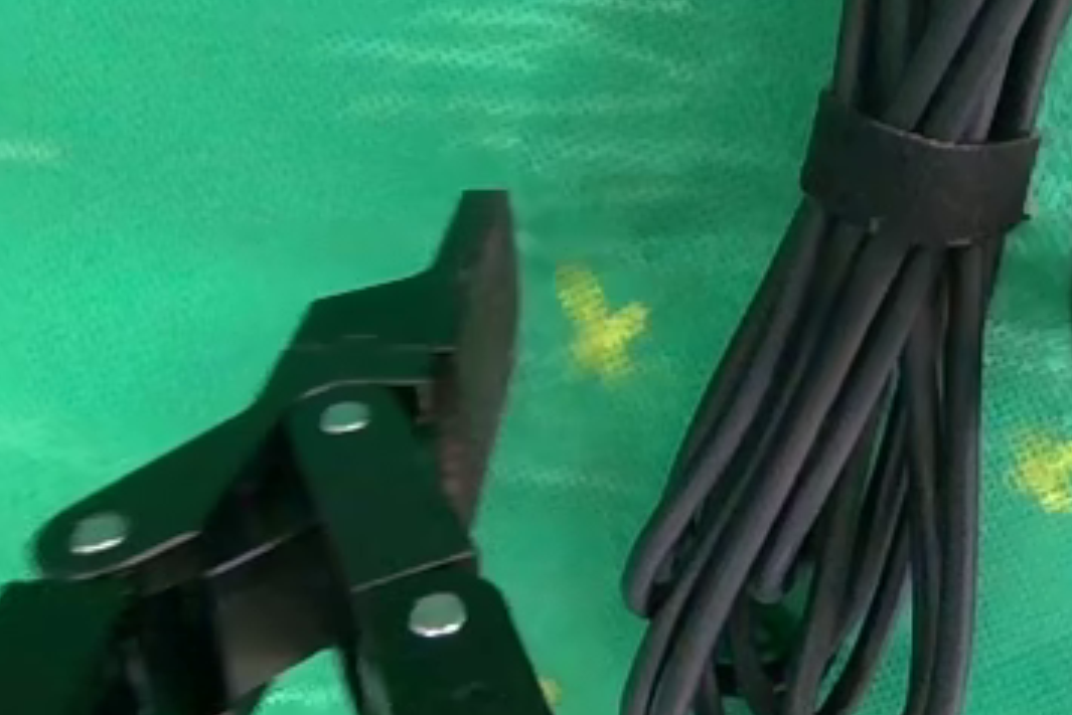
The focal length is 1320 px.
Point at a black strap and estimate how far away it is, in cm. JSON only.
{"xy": [916, 188], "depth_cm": 14.8}
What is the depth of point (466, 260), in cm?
14.4
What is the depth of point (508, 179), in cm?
17.3
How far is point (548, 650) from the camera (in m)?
0.191
